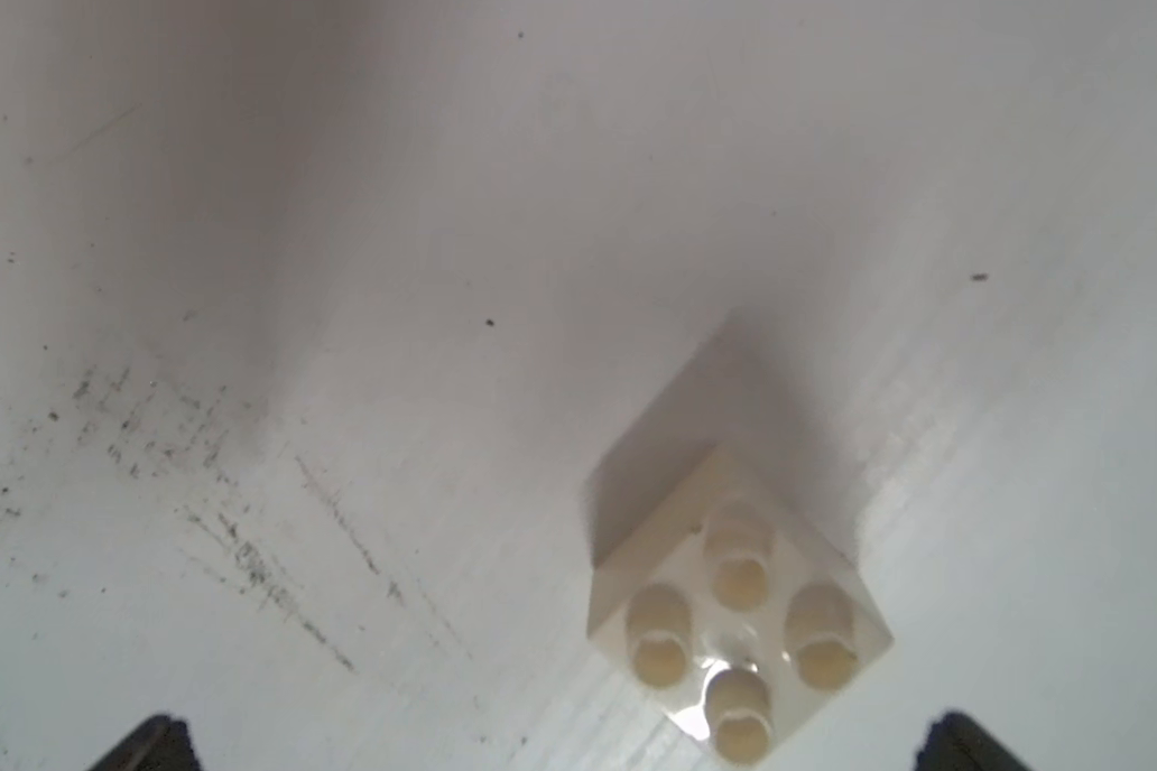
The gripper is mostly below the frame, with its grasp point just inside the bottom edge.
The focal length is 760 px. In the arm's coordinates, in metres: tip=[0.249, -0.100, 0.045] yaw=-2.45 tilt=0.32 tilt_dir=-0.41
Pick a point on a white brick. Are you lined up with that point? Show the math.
White brick: pixel (739, 629)
Going straight down, the gripper lands at: (593, 598)
Offset right in the picture ~ 0.023 m
Offset up in the picture ~ 0.008 m, after correcting for the viewing angle (in raw pixels, the point is below the landing spot)
Picture right, in the arm's axes = (cos(yaw), sin(yaw)) = (cos(-2.45), sin(-2.45)) = (-0.770, -0.638)
Picture up, in the arm's axes = (-sin(yaw), cos(yaw)) = (0.638, -0.770)
Move = offset right * picture right + offset up * picture up = 0.023 * (-0.770, -0.638) + 0.008 * (0.638, -0.770) = (-0.013, -0.021) m
Target = tip + move = (0.249, -0.100) + (-0.013, -0.021) = (0.236, -0.121) m
Distance to move = sqrt((-0.013)**2 + (-0.021)**2) = 0.025 m
Lined up (within 0.02 m)? 0.025 >= 0.02, so no
